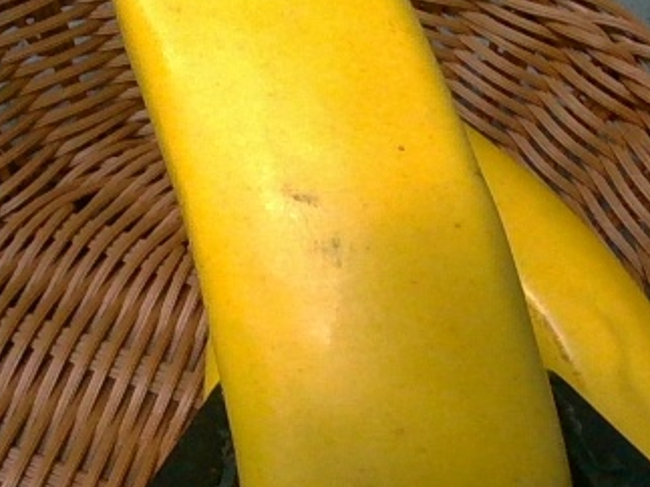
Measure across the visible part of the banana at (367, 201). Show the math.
Physical size ≈ 3.1 cm
Opposite edges: (189, 238), (483, 178)
Apparent size = √((483 − 189)² + (238 − 178)²) = 300 px
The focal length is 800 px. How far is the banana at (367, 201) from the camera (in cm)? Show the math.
Distance = focal length × physical size / apparent size = 800 × 3.1 / 300 = 8.3 cm
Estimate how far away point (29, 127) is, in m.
0.214
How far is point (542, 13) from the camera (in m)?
0.198
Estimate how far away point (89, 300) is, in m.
0.206
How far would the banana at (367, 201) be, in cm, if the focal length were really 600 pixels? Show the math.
Distance = focal length × physical size / apparent size = 600 × 3.1 / 300 = 6.2 cm
